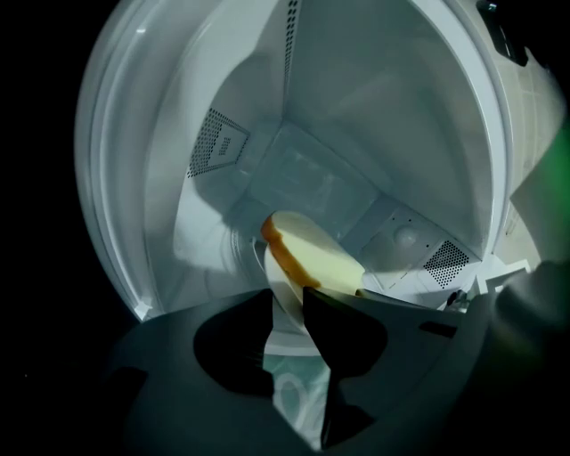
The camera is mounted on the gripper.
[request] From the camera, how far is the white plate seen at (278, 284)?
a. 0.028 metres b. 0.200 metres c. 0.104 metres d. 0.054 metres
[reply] c
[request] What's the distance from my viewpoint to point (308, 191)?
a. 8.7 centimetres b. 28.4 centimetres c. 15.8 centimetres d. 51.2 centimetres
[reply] b
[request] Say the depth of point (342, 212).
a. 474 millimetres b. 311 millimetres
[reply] b
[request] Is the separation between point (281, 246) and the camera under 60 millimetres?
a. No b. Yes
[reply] a
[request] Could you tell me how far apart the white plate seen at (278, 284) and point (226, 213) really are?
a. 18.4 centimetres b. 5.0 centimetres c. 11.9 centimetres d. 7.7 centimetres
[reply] c
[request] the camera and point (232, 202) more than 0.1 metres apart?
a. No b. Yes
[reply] b
